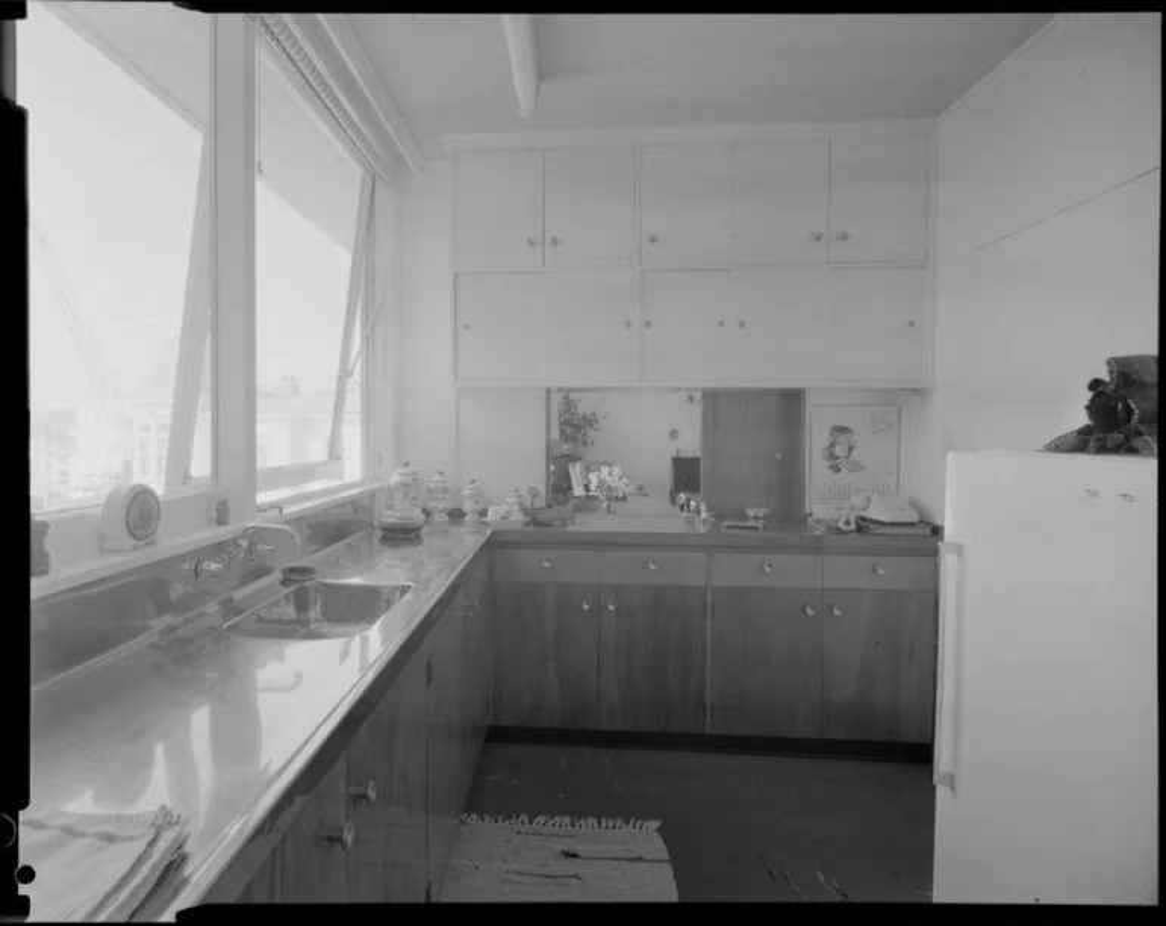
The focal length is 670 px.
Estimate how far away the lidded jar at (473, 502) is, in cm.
348.8
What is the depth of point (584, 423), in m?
3.584
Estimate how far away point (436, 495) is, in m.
3.447
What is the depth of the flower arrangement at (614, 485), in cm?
358.4
